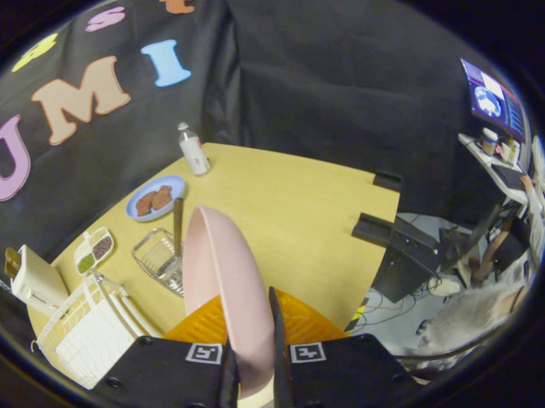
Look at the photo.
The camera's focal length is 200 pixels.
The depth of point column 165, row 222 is 19.0 in.
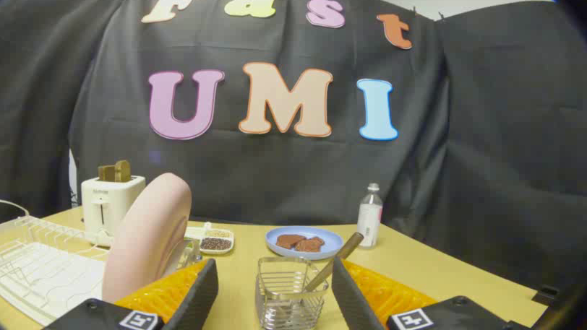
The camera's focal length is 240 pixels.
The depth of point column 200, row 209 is 34.1 in.
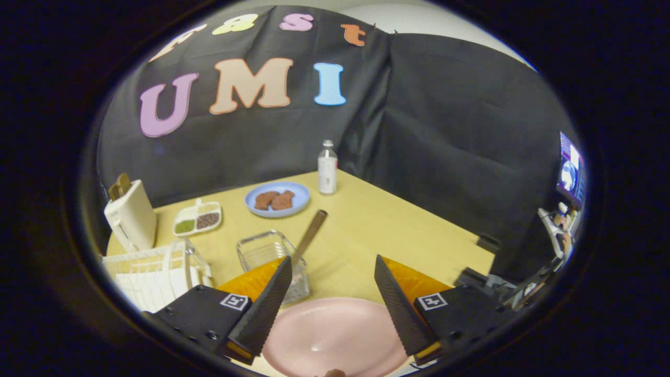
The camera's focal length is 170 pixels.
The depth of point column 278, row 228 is 16.4 in.
